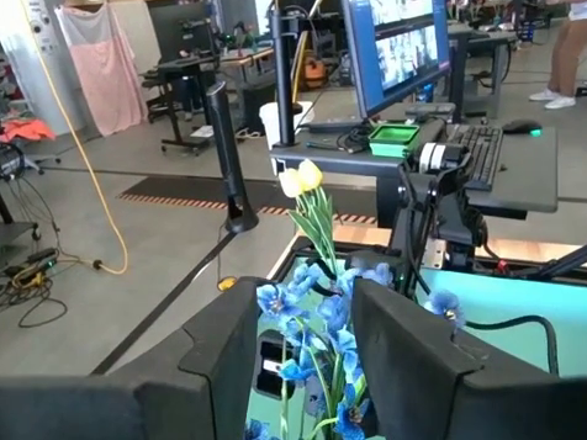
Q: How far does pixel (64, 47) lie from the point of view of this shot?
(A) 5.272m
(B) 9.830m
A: (A) 5.272m
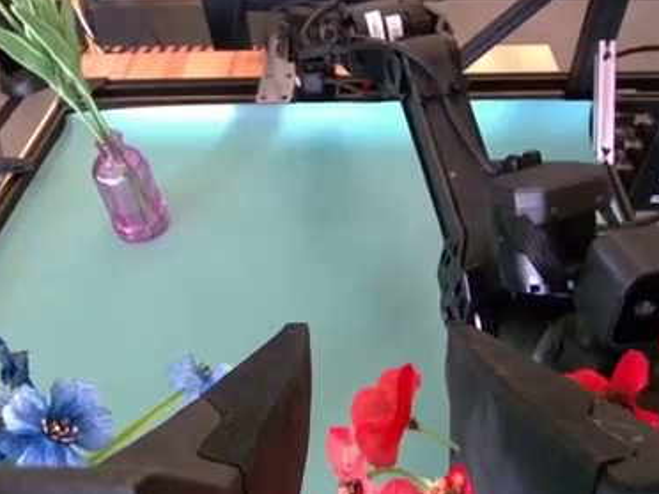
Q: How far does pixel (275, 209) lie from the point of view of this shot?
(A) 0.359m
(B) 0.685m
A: (B) 0.685m
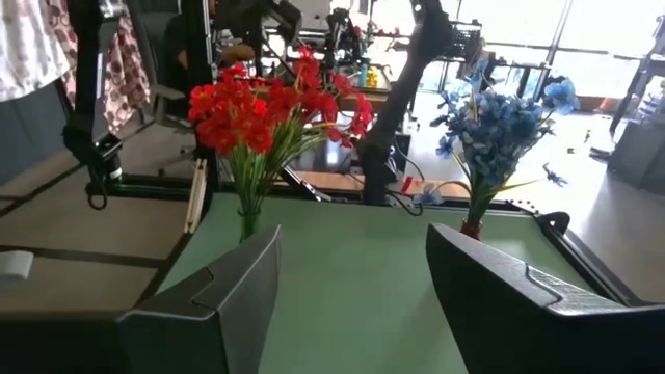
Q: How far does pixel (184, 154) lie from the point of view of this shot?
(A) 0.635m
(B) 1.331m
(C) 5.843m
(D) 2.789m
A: (D) 2.789m
